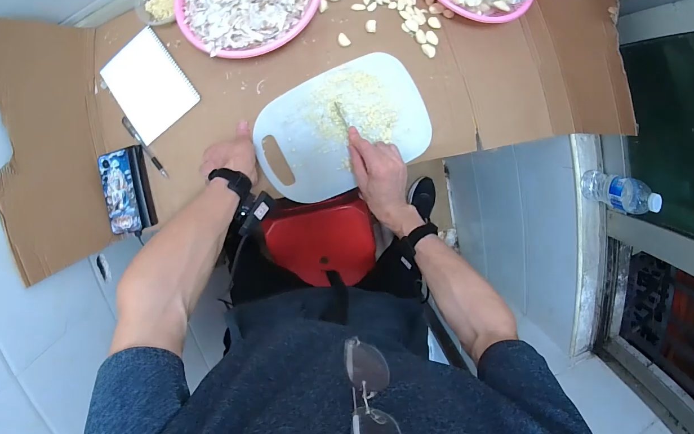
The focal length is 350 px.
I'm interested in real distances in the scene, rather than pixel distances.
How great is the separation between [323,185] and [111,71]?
1.626ft

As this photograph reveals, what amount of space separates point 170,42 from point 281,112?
0.267 metres

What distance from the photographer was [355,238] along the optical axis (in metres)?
0.976

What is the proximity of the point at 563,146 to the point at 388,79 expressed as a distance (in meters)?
0.418

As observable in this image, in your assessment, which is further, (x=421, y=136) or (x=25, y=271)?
(x=421, y=136)

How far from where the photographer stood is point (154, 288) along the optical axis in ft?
0.915

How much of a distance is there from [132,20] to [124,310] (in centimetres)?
59.8

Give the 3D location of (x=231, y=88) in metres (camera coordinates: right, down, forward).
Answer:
(-0.203, -0.235, 0.574)

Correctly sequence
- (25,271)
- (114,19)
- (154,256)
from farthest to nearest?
1. (114,19)
2. (25,271)
3. (154,256)

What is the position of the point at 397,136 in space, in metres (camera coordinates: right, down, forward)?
(0.094, -0.146, 0.621)

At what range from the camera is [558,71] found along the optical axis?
0.575m

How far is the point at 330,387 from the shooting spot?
27.0cm

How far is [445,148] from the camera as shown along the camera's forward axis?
64.2 centimetres

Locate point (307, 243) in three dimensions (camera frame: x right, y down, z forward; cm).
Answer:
(-11.1, 7.6, 98.1)

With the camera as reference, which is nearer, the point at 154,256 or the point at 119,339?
the point at 119,339

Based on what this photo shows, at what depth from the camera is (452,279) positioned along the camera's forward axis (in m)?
0.476

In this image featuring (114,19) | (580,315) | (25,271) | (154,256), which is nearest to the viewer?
(154,256)

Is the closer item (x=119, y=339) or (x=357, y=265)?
(x=119, y=339)

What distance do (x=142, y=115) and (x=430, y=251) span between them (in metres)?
0.574

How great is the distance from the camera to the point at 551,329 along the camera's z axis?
32.68 inches

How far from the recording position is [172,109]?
0.566 m

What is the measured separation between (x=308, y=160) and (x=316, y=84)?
13.9 cm

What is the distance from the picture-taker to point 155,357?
23.2 centimetres
